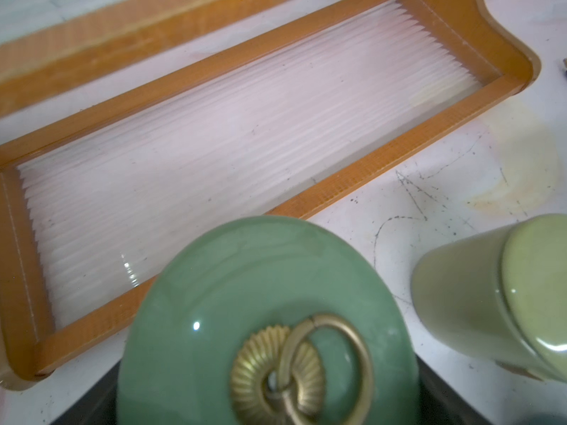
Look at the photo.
Is the camera more than 17 cm away from the point at (174,215)? (yes/no)
Answer: Yes.
Say the depth of the point at (175,92).
Answer: Its depth is about 22.9 cm.
Is the point at (351,203) at a shallower depth than the point at (409,357)? (yes/no)
Answer: No.
